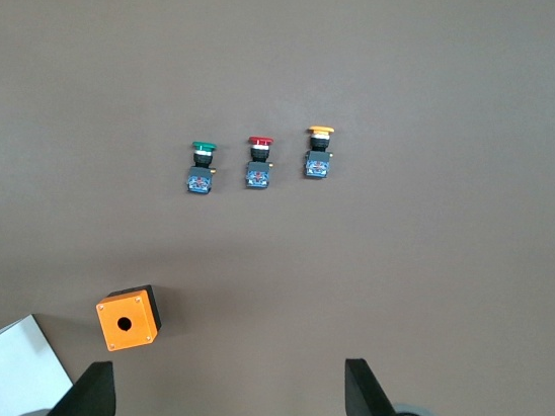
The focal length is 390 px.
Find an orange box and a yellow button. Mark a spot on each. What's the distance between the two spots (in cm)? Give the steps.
Orange box: pixel (129, 319), depth ~ 61.2 cm
Yellow button: pixel (318, 155), depth ~ 60.9 cm
Gap in the image plane ~ 39.1 cm
Depth gap = 61.2 - 60.9 = 0.3 cm
Total distance = sqrt(gap in the image plane**2 + depth gap**2) = sqrt(39.1**2 + 0.3**2) = 39.1 cm
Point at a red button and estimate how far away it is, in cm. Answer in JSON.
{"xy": [258, 164], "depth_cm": 60.7}
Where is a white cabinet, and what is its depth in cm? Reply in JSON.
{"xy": [1, 380], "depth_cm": 53.0}
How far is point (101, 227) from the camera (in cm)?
64.3
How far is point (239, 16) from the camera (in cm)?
60.1
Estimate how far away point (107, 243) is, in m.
0.647
